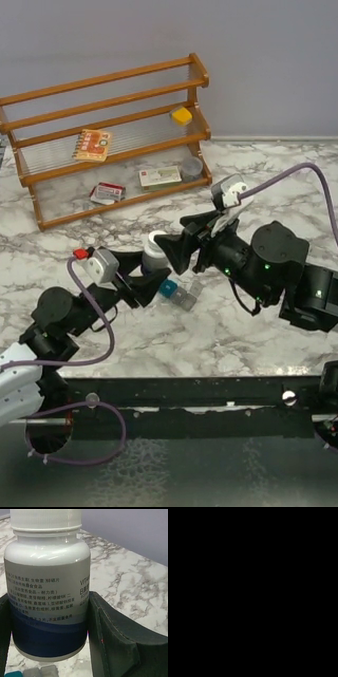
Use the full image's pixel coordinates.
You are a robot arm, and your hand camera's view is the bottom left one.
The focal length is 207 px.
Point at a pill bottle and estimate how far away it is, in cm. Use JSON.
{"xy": [47, 584], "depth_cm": 10.2}
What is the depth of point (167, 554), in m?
0.729
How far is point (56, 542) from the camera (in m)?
0.103
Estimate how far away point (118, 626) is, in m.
0.084
